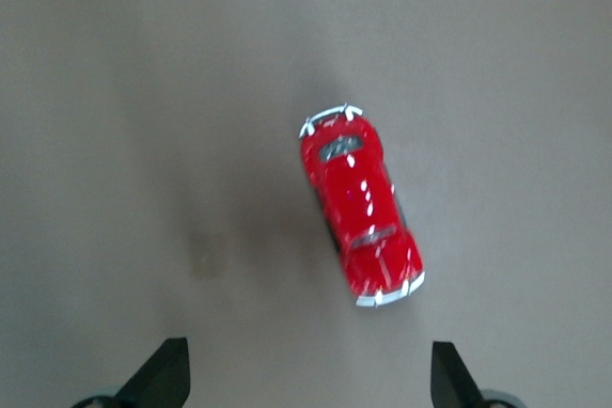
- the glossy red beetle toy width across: 0.040 m.
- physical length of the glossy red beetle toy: 0.120 m.
